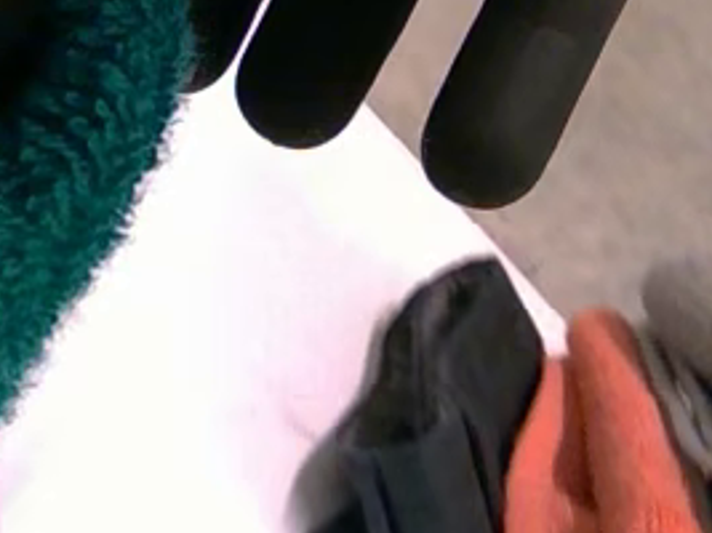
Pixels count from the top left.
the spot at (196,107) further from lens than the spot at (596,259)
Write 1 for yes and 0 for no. 0
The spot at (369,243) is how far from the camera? about 592 mm
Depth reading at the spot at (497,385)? about 431 mm
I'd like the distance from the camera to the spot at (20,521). about 276 mm
